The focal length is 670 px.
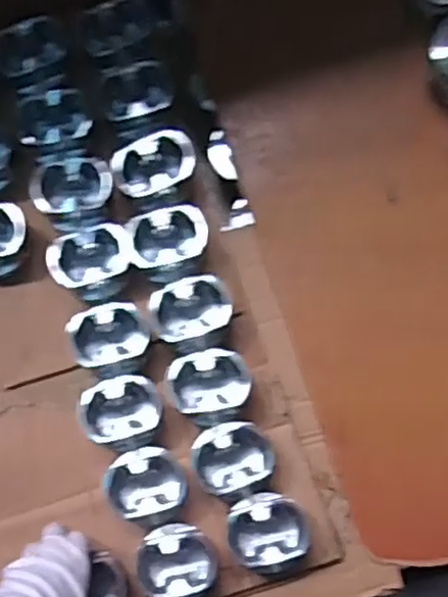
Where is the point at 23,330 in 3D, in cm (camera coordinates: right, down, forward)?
(-20.7, 3.4, 68.4)

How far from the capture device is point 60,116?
74.5cm

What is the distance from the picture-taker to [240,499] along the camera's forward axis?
630 millimetres

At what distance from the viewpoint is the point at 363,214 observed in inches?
30.13

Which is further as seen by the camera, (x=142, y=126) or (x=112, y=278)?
(x=142, y=126)

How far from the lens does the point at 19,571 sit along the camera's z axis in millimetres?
518

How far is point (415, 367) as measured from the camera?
718mm

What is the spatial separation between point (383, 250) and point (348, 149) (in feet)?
0.37

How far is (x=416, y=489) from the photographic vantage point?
0.67 meters

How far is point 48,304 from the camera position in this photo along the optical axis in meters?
0.68

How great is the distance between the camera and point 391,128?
2.488ft

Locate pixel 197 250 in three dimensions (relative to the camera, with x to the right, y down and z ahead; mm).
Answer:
(-27, -43, 680)

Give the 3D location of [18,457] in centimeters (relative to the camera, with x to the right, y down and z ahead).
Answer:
(-21.6, 16.6, 67.0)

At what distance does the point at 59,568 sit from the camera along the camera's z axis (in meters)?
0.53

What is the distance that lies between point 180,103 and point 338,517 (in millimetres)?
478

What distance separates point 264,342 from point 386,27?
36.4cm

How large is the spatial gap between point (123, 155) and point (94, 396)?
24.5cm

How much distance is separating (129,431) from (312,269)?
276 mm

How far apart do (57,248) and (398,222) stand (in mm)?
359
